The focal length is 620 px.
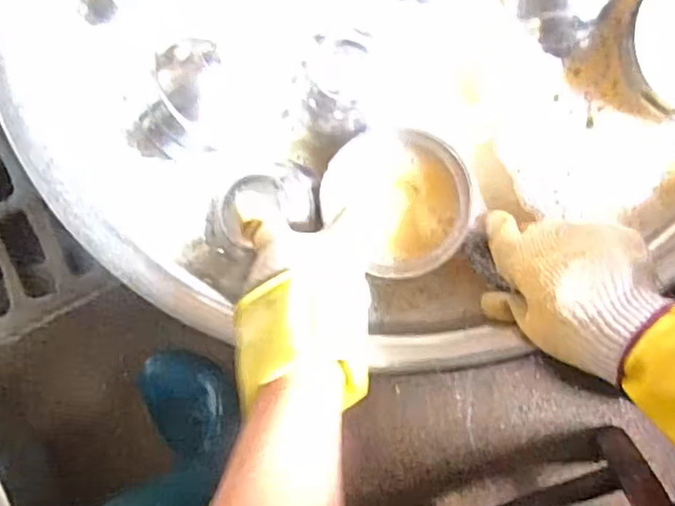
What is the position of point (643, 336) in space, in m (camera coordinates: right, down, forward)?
(0.192, 0.052, 0.377)

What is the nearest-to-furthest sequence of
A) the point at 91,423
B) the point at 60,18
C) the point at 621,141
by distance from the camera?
the point at 621,141, the point at 60,18, the point at 91,423

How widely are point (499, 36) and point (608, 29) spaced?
0.094 m

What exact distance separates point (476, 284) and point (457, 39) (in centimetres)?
22.1

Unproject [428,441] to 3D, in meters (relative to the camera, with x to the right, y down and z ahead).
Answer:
(0.102, 0.205, 0.681)

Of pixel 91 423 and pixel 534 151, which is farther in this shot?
pixel 91 423

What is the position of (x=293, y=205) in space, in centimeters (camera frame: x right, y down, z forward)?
(-3.6, -4.3, 54.6)

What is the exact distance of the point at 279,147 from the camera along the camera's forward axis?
22.67 inches

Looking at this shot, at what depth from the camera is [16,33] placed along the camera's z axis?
0.568 metres

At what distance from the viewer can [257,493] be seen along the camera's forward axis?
0.351 metres

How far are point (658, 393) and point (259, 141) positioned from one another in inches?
15.30

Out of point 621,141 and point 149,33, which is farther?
point 149,33

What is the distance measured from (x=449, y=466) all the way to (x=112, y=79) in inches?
20.40

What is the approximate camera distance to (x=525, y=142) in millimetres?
541

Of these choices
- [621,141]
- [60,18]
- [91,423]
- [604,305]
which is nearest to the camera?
[604,305]

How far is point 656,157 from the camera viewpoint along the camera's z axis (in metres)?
0.512

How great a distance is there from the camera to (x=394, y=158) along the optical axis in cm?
55.1

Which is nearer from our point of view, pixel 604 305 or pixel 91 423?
pixel 604 305

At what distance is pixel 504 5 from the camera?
53.8cm

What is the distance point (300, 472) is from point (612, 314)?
22.1 centimetres

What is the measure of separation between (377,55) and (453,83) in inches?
2.89

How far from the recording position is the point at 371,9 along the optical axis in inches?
21.72

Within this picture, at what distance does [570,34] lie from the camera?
1.719ft
